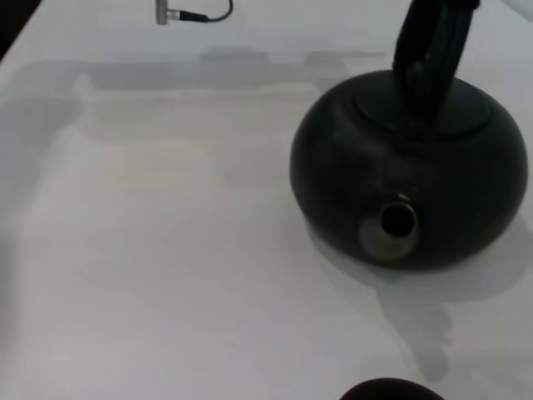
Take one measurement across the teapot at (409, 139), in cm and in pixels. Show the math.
Physical span ~ 12.1 cm
Opposite edges: (290, 177), (505, 109)
Span in the image = sqrt((505 - 290)**2 + (177 - 109)**2) = 225 px
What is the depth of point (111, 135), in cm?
40.3
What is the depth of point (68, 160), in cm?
37.6
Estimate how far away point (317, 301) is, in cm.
27.5
